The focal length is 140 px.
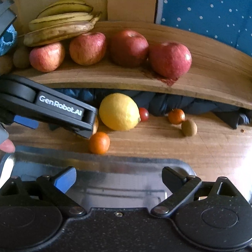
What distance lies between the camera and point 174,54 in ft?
0.599

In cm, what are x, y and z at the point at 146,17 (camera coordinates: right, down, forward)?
(4.1, -20.6, 21.5)

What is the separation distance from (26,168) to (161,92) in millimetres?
242

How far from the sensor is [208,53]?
0.807ft

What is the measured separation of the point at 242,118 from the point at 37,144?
40.5 cm

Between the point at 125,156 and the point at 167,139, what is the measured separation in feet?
0.267

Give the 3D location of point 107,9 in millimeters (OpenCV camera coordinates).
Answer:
(-33, -222, 209)

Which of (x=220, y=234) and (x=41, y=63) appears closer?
(x=220, y=234)

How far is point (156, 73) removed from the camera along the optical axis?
22.8cm

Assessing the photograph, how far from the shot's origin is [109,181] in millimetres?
182

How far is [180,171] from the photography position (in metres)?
0.185

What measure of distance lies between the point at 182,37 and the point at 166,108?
149mm

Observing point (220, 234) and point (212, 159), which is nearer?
point (220, 234)

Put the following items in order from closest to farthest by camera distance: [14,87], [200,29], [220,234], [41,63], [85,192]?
1. [220,234]
2. [14,87]
3. [85,192]
4. [41,63]
5. [200,29]

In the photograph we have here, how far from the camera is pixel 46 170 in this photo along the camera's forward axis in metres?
0.182

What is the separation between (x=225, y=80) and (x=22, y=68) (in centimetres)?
43.0

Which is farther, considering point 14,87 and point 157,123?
point 157,123

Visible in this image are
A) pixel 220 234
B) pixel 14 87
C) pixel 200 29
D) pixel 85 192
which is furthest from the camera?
pixel 200 29

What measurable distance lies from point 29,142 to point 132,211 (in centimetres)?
23.0

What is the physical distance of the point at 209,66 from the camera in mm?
265

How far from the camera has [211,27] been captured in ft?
0.681

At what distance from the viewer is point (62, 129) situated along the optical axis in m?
0.231

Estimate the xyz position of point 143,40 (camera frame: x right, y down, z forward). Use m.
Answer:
(0.029, -0.136, 0.201)
